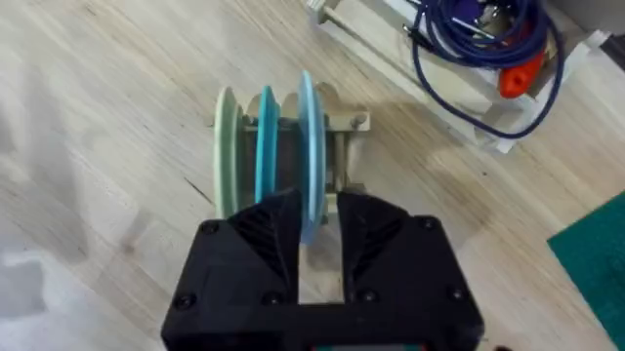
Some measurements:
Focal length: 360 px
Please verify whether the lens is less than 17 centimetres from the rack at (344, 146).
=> no
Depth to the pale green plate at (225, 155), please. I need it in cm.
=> 20.0 centimetres
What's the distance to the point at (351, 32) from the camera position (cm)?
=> 28.2 centimetres
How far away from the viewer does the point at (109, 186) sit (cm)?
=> 31.5 centimetres
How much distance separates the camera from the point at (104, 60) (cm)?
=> 30.3 centimetres
